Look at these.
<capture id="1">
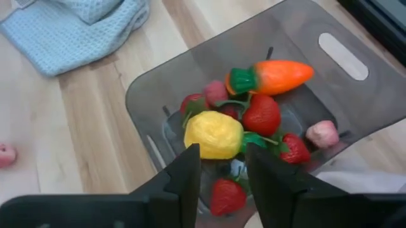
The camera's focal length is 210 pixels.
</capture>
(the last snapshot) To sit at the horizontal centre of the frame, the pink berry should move left.
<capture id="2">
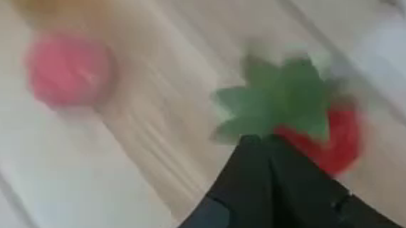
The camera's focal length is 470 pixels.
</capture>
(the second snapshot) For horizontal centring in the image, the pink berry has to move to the right.
